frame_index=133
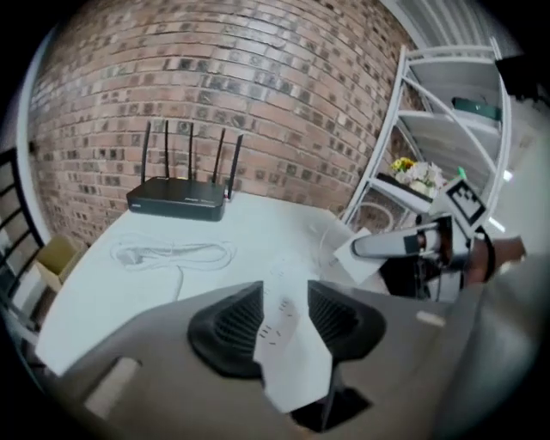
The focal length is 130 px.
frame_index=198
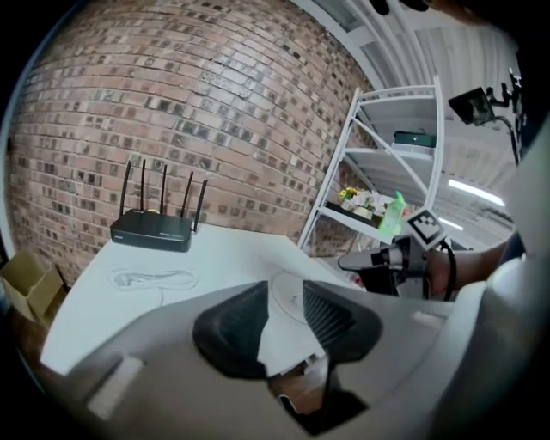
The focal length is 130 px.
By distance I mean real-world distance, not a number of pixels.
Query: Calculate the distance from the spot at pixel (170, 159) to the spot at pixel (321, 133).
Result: 81.0 cm
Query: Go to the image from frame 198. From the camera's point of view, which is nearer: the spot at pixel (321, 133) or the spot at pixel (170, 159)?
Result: the spot at pixel (170, 159)
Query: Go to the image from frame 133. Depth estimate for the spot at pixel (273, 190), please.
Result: 57.0 cm
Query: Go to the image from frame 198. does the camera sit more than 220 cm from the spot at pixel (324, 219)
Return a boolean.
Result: false
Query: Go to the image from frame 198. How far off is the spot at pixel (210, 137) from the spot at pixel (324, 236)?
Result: 103.7 cm
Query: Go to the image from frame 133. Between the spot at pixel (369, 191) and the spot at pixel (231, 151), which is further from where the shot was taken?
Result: the spot at pixel (369, 191)
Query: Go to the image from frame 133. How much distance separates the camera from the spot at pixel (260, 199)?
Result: 53.1 cm
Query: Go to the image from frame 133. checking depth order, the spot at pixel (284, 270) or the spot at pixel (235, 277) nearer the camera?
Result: the spot at pixel (235, 277)
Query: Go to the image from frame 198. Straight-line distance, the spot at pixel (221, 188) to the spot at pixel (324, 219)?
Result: 76.2 cm
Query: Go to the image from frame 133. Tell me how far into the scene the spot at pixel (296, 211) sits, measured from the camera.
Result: 53.5 cm
